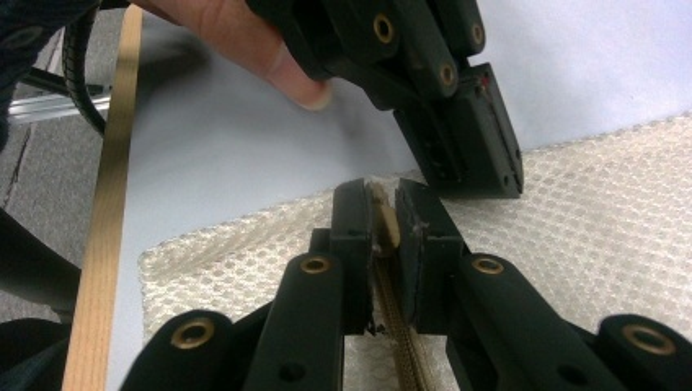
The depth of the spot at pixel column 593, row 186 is 4.6 in.
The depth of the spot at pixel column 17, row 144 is 37.4 in.
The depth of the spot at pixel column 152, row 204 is 5.1 in.
